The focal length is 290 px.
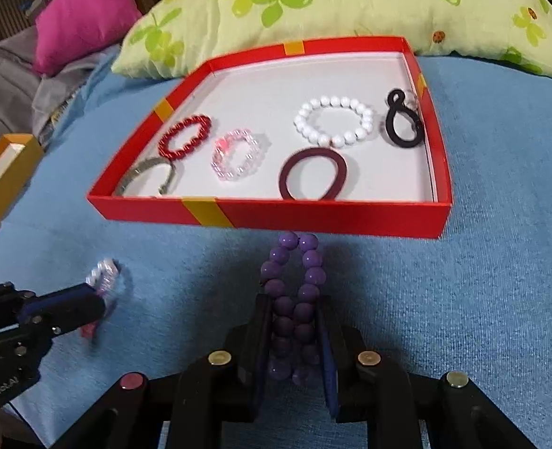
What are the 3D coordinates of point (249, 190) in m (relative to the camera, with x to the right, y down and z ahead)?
(-0.018, -0.023, 0.198)

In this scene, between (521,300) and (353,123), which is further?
(353,123)

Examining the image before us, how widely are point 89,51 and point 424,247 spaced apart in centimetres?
93.0

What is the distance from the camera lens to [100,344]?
0.517 feet

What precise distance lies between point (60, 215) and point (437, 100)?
41.4cm

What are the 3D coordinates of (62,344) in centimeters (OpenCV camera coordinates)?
(-16.7, 9.1, 16.5)

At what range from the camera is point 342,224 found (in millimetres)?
153

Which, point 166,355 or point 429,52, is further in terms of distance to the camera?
point 429,52

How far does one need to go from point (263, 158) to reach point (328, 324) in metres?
0.151

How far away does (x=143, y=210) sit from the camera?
0.637 feet

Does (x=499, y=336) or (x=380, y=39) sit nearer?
(x=499, y=336)

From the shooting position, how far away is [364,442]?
3.73 inches

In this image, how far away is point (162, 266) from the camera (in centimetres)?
18.1

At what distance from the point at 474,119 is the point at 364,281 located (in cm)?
18.6

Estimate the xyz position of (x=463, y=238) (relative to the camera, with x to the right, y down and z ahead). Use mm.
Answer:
(106, 8, 139)

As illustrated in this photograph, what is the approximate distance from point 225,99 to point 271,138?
0.115 metres

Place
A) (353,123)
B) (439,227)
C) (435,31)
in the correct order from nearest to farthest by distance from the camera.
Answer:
(439,227), (353,123), (435,31)

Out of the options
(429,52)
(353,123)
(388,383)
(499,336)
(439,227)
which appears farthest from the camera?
(429,52)

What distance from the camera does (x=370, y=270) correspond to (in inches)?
5.65

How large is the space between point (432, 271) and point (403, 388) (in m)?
0.090

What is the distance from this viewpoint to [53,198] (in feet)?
0.983

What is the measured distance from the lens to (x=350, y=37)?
286mm

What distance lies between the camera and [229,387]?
7.0cm
